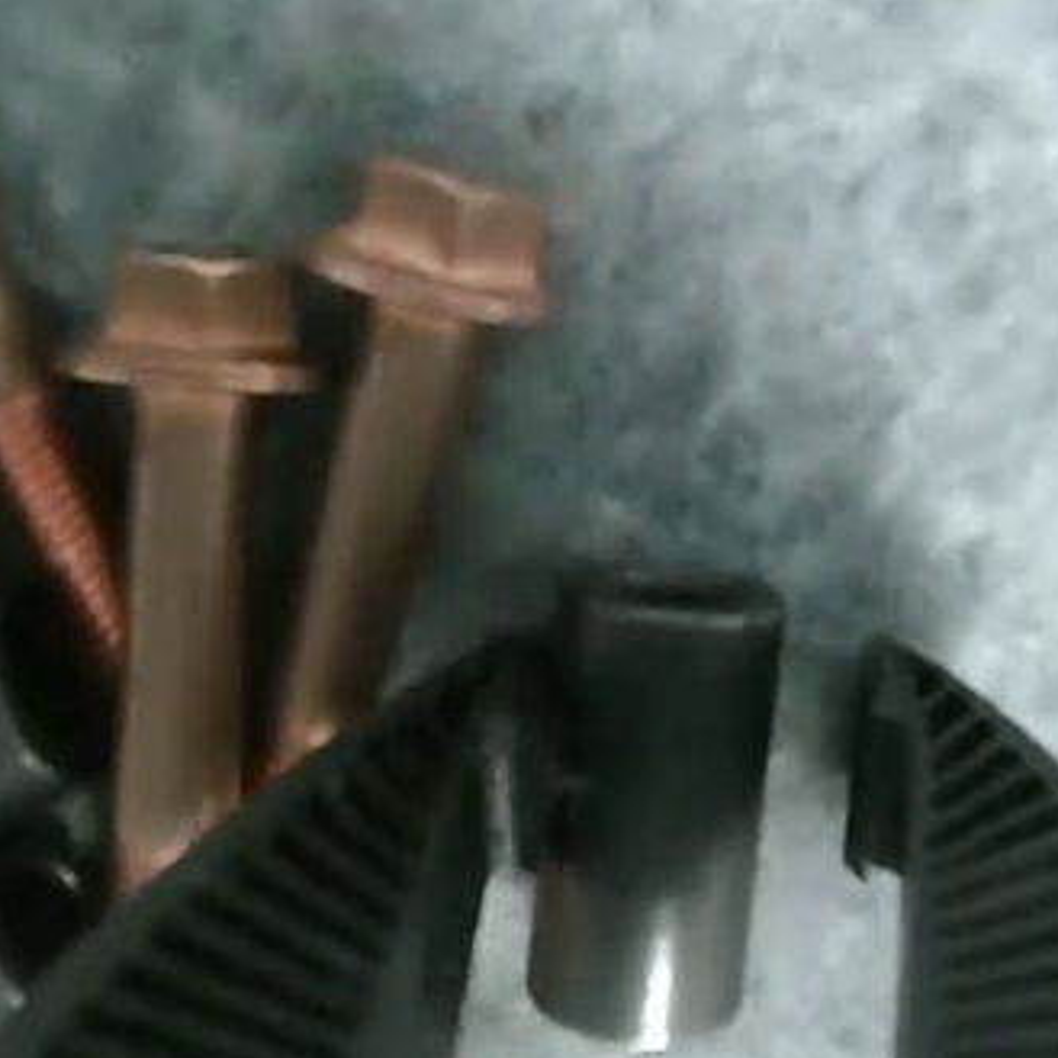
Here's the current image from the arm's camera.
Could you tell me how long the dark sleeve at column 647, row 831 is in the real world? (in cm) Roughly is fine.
I make the dark sleeve at column 647, row 831 about 4 cm.
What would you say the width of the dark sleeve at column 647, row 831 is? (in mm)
Around 15 mm, I'd say.
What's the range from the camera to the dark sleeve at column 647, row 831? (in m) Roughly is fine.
Estimated at 0.11 m.
